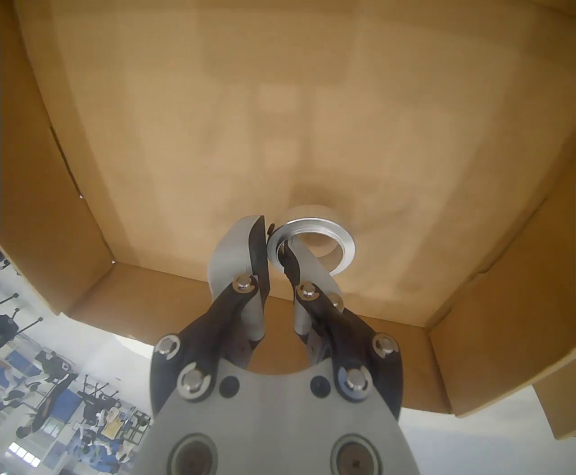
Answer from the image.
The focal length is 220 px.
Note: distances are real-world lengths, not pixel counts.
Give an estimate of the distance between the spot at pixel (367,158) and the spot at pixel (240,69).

Approximately 8.0 cm.

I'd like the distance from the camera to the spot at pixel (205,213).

Approximately 16.3 cm.

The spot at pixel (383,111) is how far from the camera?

Approximately 10.2 cm.

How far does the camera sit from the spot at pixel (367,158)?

Approximately 11.6 cm.

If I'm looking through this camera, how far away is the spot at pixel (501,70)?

Approximately 8.1 cm.

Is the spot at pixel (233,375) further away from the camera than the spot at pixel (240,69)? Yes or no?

No.

